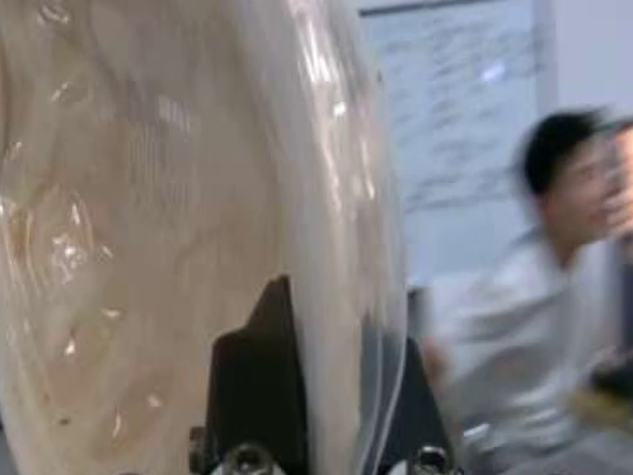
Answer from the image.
more distant of the spot at pixel [432, 231] / the spot at pixel [48, 108] = the spot at pixel [432, 231]
closer: the spot at pixel [479, 247] or the spot at pixel [48, 258] = the spot at pixel [48, 258]
depth reading for the spot at pixel [481, 253] = 9.1 ft
3D dist the spot at pixel [479, 247] to the spot at pixel [432, 231] = 0.7 ft
the spot at pixel [0, 474] camera distance = 5.1 ft
estimated depth of the spot at pixel [470, 140] = 8.9 ft
the spot at pixel [0, 474] to the spot at pixel [48, 108] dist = 5.4 ft
